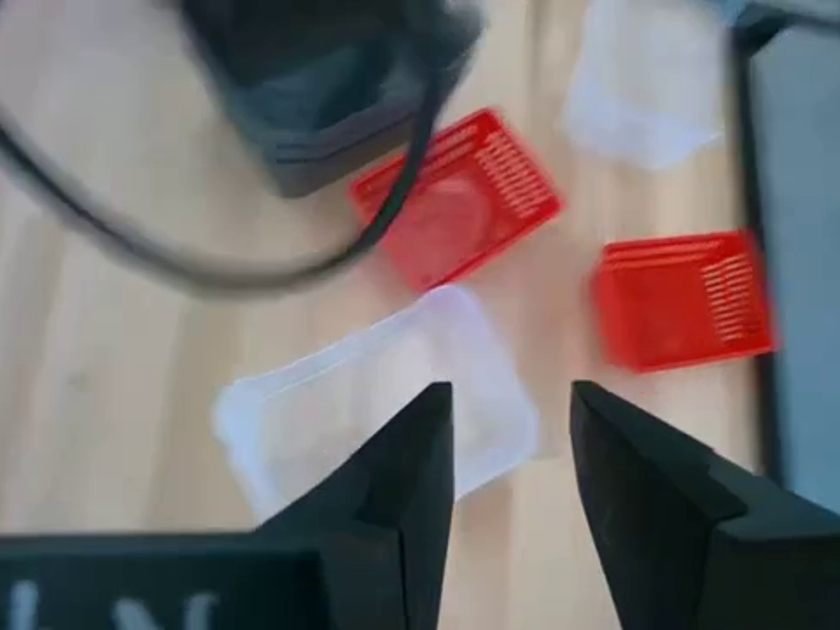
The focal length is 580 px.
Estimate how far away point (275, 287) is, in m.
0.486
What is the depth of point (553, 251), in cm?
55.0
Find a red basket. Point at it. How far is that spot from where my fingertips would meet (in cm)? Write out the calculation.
Where the fingertips would meet: at (512, 412), depth ~ 10.9 cm
Red basket: at (678, 294), depth ~ 56.5 cm
Forward = object depth - fingertip depth = 56.5 - 10.9 = 45.6 cm
Right of the fingertips ~ 20.8 cm
Down from the fingertips ~ -3.8 cm
Total distance = sqrt(forward**2 + right**2 + down**2) = sqrt(45.6**2 + 20.8**2 + (-3.8)**2) = 50.3 cm
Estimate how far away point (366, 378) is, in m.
0.488
